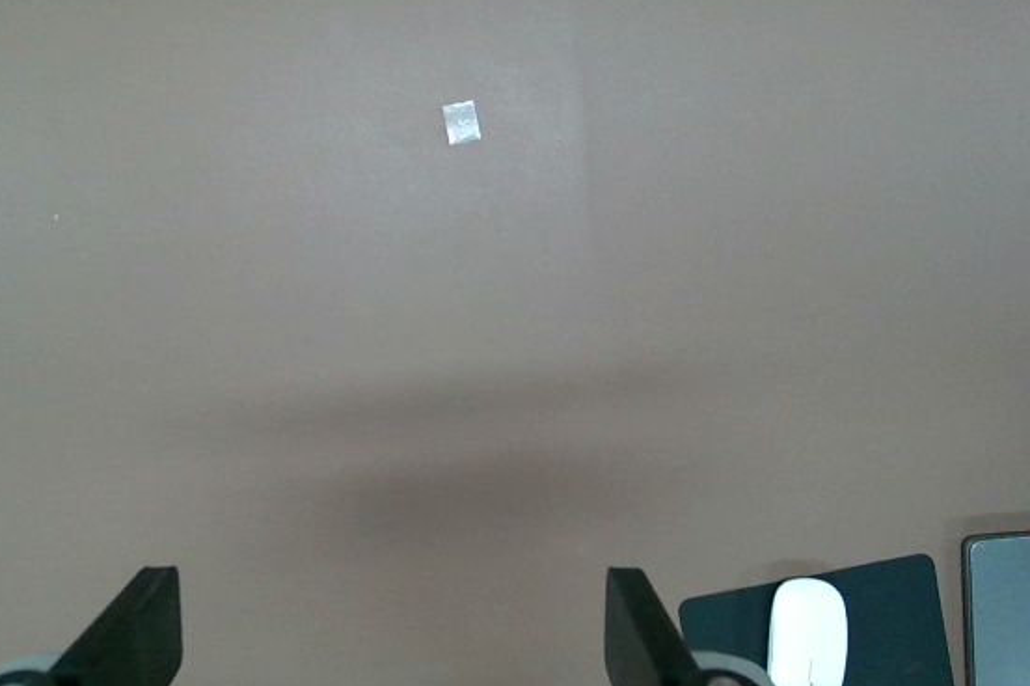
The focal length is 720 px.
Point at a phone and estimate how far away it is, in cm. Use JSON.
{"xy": [995, 556], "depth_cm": 56.1}
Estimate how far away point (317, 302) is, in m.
0.572
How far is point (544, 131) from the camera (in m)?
0.552
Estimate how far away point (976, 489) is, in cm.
56.8
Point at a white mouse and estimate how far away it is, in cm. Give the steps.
Position in the image: (809, 621)
Edges: (770, 644), (846, 644)
Apparent size = 846 - 770 = 76 px
True size ≈ 5.7 cm
Depth = focal length × true size / apparent size = 720 × 5.7 / 76 = 54.0 cm
